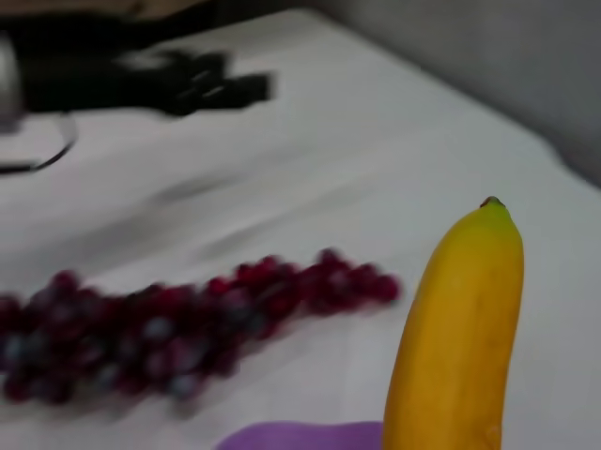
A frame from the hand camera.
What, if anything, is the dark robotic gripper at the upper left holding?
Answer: Nothing.
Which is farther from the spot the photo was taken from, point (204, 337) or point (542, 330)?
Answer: point (542, 330)
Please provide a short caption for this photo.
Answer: A yellow banana and a bunch of dark red grapes appear on a white surface, with a dark robotic gripper in the background.
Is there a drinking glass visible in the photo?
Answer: No, there is not.
